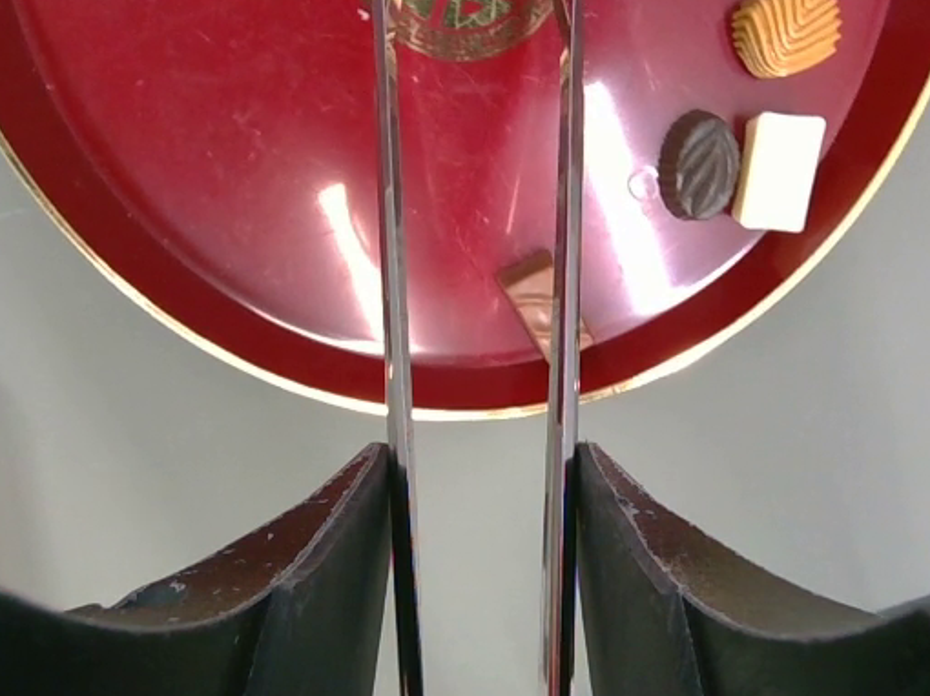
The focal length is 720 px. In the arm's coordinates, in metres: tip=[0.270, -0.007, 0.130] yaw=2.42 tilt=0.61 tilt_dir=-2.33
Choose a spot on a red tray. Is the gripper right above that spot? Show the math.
Red tray: at (166, 71)
Going straight down, the gripper lands at: (478, 336)
Offset right in the image ≈ -0.100 m
Offset up in the image ≈ 0.089 m
Image right, in the arm's axes = (cos(yaw), sin(yaw)) = (cos(2.42), sin(2.42)) = (-0.751, 0.661)
Image up, in the arm's axes = (-sin(yaw), cos(yaw)) = (-0.661, -0.751)
Move = offset right × image right + offset up × image up = -0.100 × (-0.751, 0.661) + 0.089 × (-0.661, -0.751) = (0.016, -0.133) m
New position = tip + move = (0.270, -0.007) + (0.016, -0.133) = (0.286, -0.140) m
Distance to move = √(0.016² + (-0.133)²) = 0.134 m
Lined up (within 0.02 m)? 0.134 ≥ 0.02, so no
